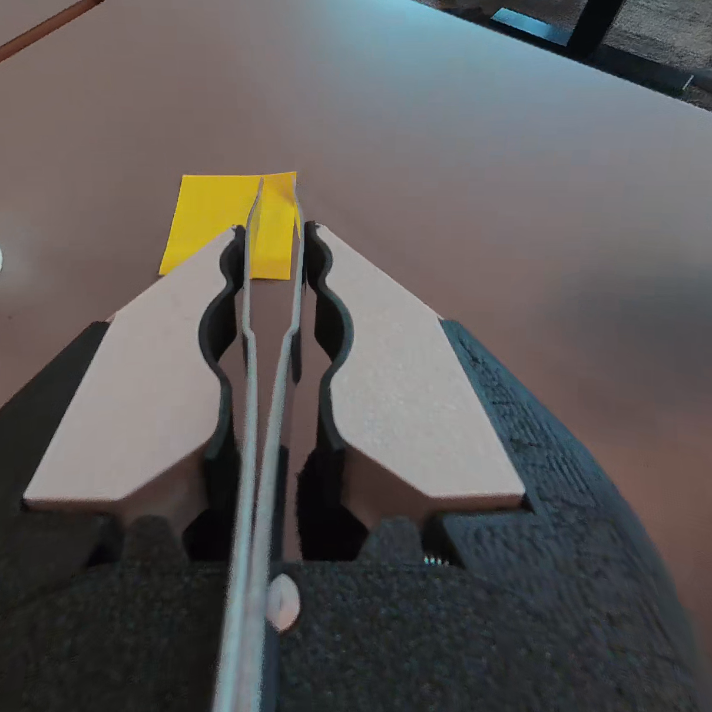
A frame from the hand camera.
> Which is closest to the camera between the point at [560, 7] and the point at [592, 113]? Reply in plain English.
The nearer to the camera, of the point at [560, 7] and the point at [592, 113], is the point at [592, 113].
> Is the point at [447, 100] less than 130 mm away from where the picture was taken?
no
> Measure the straight-line distance from the point at [592, 113] to the point at [295, 26]. In mm, please. Reply in plain English.
Straight-line distance, the point at [592, 113] to the point at [295, 26]: 236 mm.
> Tell me the distance from the viewpoint to the point at [345, 709]. In mm, please. Reply in plain English.
Along the camera's viewing axis, the point at [345, 709] is 49 mm out.
